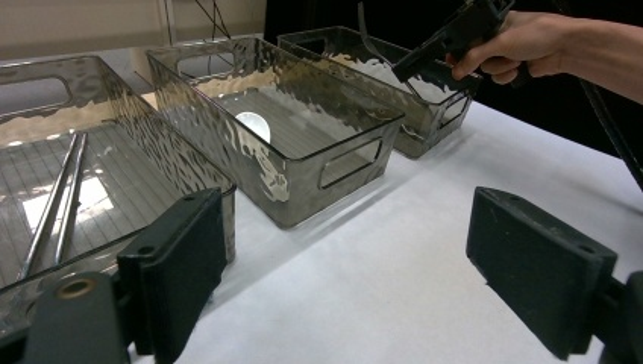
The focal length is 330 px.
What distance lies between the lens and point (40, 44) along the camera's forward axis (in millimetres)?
1163

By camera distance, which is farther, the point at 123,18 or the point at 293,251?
the point at 123,18

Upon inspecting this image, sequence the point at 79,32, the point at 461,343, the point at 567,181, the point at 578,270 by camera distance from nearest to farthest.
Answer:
the point at 578,270
the point at 461,343
the point at 567,181
the point at 79,32

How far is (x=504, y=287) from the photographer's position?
0.262 ft

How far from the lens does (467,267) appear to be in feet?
0.934

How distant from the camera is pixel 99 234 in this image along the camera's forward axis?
0.843 ft

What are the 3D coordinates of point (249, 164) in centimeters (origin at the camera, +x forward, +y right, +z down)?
(28.6, -6.3, -1.5)

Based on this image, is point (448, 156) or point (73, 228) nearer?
point (73, 228)

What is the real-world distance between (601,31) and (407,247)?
276mm

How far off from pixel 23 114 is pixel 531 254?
43.7 cm

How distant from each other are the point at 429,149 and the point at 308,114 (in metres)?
0.167

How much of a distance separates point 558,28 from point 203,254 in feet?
1.314

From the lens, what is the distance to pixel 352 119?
0.385m

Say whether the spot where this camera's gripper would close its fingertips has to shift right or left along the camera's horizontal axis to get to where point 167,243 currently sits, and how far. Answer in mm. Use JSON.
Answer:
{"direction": "left", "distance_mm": 41}

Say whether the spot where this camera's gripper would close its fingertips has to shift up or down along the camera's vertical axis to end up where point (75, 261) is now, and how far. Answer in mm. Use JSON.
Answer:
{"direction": "down", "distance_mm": 30}

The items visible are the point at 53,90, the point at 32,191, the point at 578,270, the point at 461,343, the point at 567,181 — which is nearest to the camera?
the point at 578,270

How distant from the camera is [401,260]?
11.10 inches

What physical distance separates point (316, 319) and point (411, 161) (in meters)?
0.243

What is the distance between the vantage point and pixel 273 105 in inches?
18.41

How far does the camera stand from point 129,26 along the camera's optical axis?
4.338 feet

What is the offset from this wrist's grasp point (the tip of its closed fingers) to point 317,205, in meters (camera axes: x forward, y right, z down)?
(0.187, -0.013, 0.014)

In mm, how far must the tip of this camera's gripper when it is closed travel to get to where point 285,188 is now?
149

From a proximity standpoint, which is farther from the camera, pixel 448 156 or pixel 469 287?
pixel 448 156

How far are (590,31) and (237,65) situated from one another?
406 millimetres

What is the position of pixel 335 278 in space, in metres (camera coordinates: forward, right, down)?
(0.258, 0.011, 0.075)

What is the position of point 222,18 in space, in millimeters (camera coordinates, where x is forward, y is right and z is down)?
(1568, -476, -783)

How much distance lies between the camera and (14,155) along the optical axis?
31.5cm
